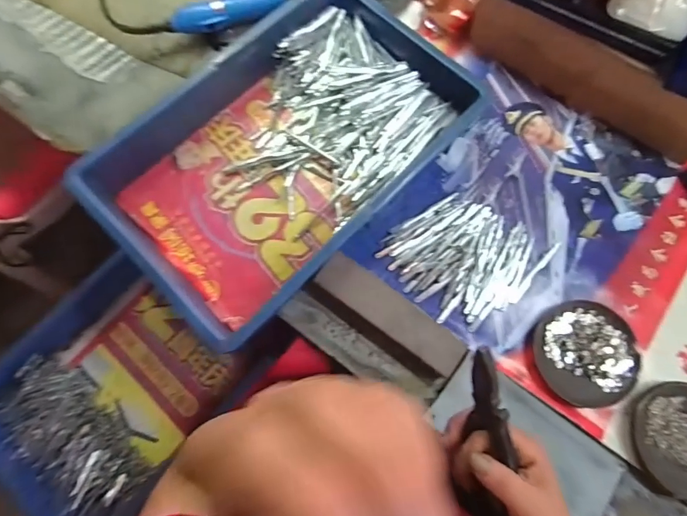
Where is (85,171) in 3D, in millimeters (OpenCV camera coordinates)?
(-287, -97, 482)

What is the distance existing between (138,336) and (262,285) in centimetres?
29.9

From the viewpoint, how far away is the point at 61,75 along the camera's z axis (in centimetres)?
62.4

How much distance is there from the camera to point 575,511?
0.436 m

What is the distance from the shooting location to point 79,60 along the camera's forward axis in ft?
2.072

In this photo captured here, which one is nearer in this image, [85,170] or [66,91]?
[85,170]

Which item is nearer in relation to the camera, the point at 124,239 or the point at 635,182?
the point at 124,239

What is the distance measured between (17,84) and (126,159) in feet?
0.906

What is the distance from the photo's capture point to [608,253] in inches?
20.16

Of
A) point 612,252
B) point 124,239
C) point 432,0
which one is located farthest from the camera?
point 432,0

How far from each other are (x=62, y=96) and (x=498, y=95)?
61.8 cm

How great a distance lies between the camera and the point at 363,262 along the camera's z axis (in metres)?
0.521

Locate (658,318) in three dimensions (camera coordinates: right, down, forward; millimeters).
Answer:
(377, 72, 488)

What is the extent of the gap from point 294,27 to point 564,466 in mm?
631

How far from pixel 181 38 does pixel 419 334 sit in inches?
21.09

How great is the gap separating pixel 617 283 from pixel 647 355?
0.087 m

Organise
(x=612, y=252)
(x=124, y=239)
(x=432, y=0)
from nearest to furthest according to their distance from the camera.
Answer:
(x=124, y=239) → (x=612, y=252) → (x=432, y=0)

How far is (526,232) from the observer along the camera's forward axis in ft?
1.710

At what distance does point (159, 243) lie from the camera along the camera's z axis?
0.530 metres

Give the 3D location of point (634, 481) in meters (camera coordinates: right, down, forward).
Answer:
(0.308, 0.236, 0.439)

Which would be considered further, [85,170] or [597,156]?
[597,156]

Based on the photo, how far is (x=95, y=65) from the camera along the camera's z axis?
62.7cm

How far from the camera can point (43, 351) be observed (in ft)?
2.172
